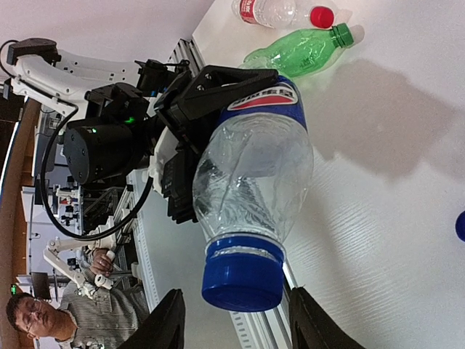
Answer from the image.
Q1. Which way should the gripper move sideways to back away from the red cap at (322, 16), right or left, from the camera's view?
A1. left

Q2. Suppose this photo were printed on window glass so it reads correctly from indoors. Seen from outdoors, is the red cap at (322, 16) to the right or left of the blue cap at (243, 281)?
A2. left

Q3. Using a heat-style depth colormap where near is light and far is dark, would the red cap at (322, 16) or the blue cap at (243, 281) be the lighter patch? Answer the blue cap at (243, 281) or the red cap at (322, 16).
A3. the blue cap

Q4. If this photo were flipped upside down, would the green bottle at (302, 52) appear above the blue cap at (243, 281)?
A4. no

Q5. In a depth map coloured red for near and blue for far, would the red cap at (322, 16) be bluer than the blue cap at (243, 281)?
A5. yes

